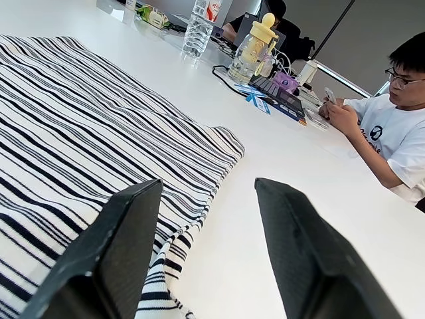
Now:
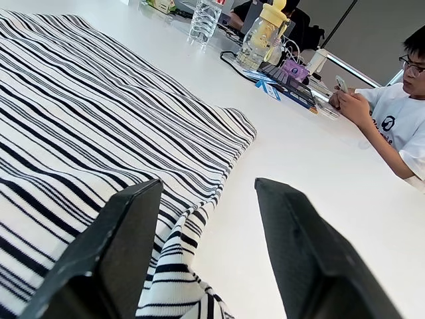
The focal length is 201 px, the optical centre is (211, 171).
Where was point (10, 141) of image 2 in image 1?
[4, 172]
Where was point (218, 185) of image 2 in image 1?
[204, 207]
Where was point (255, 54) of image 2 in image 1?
[246, 68]
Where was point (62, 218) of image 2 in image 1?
[52, 248]
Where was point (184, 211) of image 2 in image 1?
[170, 236]
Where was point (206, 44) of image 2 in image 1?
[198, 59]
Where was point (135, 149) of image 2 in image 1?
[125, 173]
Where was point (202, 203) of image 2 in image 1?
[187, 227]
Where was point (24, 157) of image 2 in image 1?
[18, 187]
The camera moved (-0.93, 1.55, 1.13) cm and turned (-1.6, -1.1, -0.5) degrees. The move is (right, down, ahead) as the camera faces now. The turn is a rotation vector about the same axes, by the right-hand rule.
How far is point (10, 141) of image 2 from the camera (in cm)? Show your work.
Match in image 1: (4, 172)
Lens distortion: small
Without the rotation = (4, 172) rotated by (1.6, 1.1, 0.5) degrees = (12, 165)
Shift in y = 165 - 141 = 24 px
Pixels from centre = 165 - 171 = -6 px
Depth = (focal length * move down - pixels from centre * move ahead) / shift = (201 * 1.55 - (-6) * 1.13) / 24 = (311.55 - (-6.78)) / 24 = 318.33 / 24 = 13.3 cm
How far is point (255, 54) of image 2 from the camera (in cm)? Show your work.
Match in image 1: (246, 68)
Lens distortion: small
Without the rotation = (246, 68) rotated by (1.6, 1.1, 0.5) degrees = (251, 61)
Shift in y = 61 - 54 = 7 px, too small to triangulate
Depth ≈ 62.4 cm
